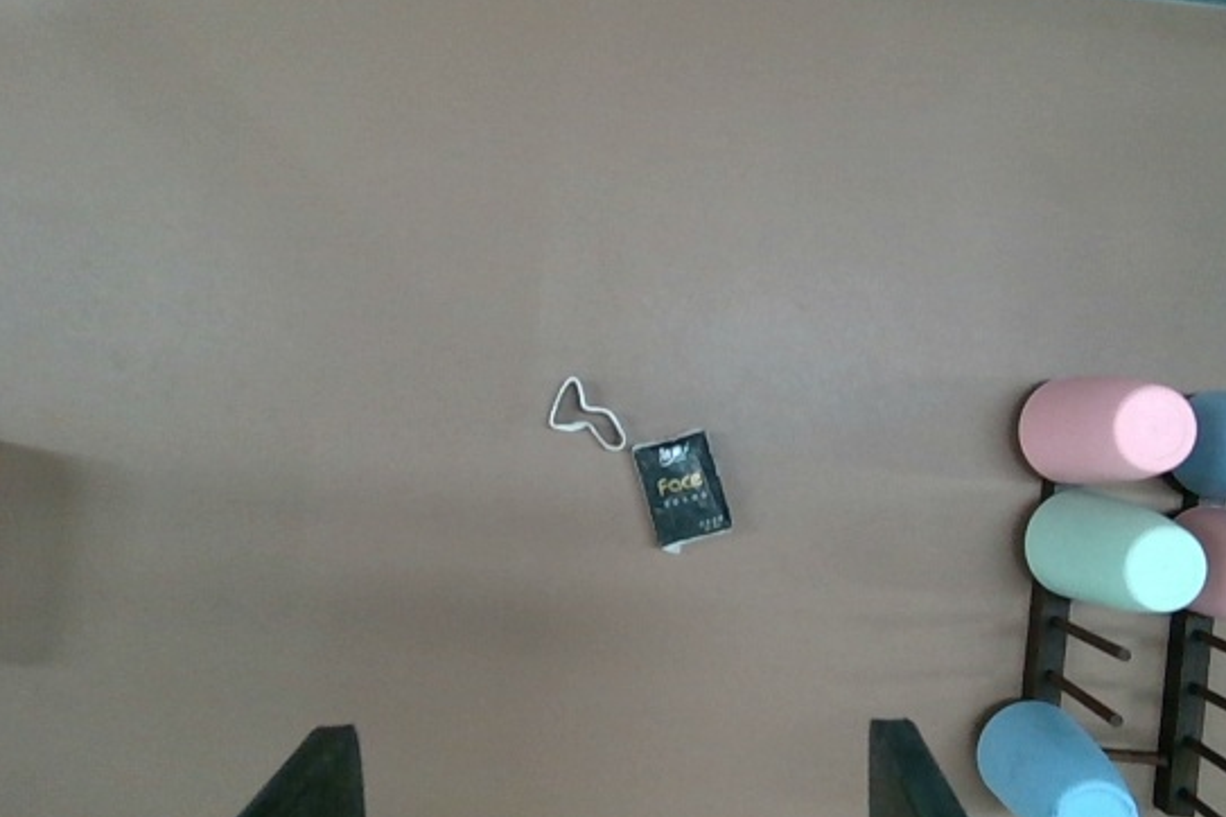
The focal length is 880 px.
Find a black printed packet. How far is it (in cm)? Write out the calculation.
Position in the image: (676, 468)
Opposite edges: (668, 440), (697, 538)
Size in pixels = √((697 − 668)² + (538 − 440)²) = 102 px
Actual size ≈ 7.1 cm
Distance from the camera = focal length × actual size / size in pixels = 880 × 7.1 / 102 = 61.3 cm
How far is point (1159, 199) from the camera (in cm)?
63.6
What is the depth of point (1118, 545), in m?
0.53
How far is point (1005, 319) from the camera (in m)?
0.64
